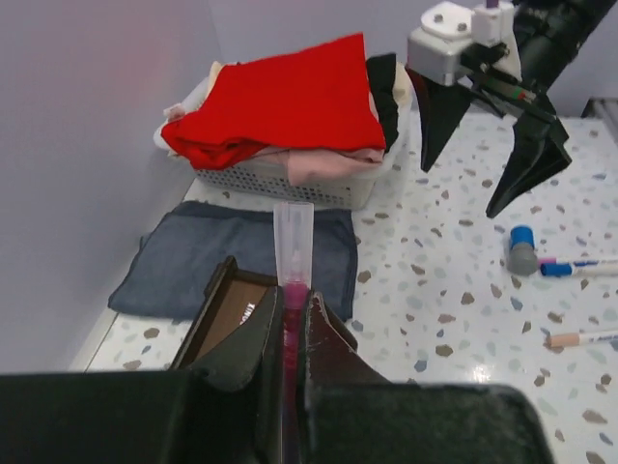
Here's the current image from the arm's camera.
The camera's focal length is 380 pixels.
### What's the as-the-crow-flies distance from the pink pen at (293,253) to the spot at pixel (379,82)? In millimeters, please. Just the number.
484

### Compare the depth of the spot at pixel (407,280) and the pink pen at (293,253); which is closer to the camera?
pink pen at (293,253)

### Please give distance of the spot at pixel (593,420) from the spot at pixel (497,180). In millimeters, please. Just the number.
356

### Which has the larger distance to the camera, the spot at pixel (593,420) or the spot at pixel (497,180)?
spot at pixel (497,180)

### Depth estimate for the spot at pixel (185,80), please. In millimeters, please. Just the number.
653

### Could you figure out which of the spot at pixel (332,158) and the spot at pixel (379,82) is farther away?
spot at pixel (379,82)

